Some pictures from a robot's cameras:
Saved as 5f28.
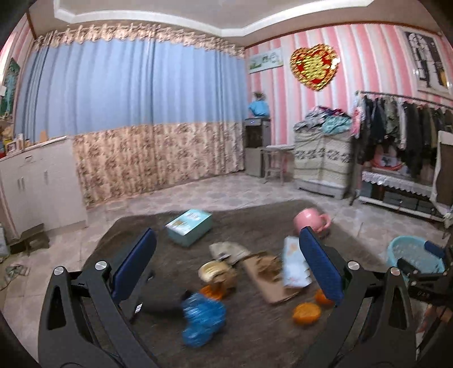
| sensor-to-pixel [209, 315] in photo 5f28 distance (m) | 0.195 |
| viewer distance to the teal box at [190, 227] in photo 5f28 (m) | 0.440 |
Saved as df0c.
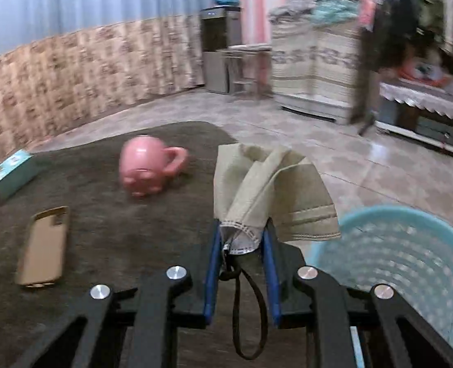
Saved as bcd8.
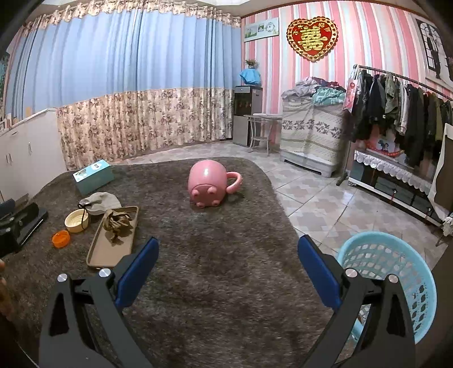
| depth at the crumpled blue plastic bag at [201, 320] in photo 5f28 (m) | 0.184 |
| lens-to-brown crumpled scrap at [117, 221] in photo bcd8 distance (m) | 0.234 |
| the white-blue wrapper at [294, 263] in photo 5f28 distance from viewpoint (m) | 0.335 |
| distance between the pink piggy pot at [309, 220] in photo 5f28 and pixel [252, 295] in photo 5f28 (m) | 0.246 |
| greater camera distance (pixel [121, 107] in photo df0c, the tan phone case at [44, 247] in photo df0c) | pixel [121, 107] in photo df0c |
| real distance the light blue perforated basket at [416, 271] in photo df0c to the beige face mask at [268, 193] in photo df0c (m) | 0.368 |
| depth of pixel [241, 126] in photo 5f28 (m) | 3.187 |
